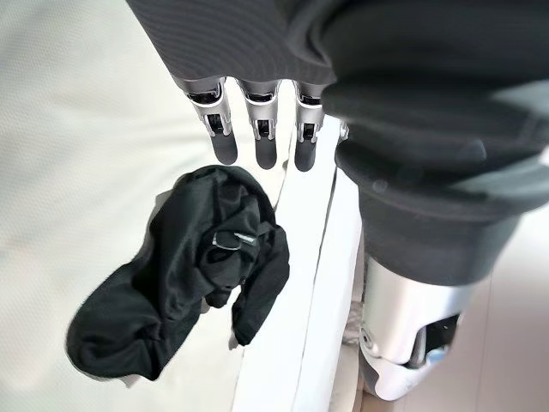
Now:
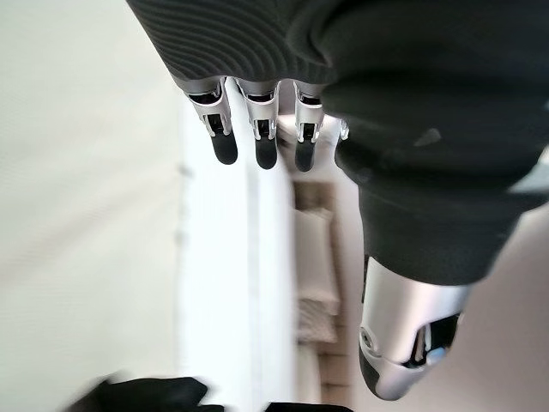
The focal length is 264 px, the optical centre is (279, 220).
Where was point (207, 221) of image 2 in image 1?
[297, 210]
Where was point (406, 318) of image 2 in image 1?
on the gripper
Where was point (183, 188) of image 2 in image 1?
[285, 179]
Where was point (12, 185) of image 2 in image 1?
[187, 161]
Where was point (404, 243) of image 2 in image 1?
on the gripper
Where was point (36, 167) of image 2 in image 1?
[201, 150]
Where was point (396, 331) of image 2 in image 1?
on the gripper
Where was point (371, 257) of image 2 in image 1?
on the gripper
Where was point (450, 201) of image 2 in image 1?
on the gripper
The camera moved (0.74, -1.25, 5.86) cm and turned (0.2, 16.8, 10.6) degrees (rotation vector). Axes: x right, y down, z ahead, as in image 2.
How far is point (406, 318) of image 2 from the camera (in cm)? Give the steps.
In image 1: it moves with the camera, so can't triangulate
Depth ≈ 8.2 cm
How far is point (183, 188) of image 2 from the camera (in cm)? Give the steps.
In image 1: (285, 179)
Lens distortion: small
Corrected for the turn = (285, 179) rotated by (-0.2, -16.8, -10.6) degrees = (198, 185)
Shift in x = 198 - 183 = 15 px
Pixels from centre = 198 - 279 = -81 px
Depth = (focal length × move right - pixels from centre × move ahead) / shift = (264 × 0.74 - (-81) × 5.86) / 15 = (195.36 - (-474.66)) / 15 = 670.02 / 15 = 44.7 cm
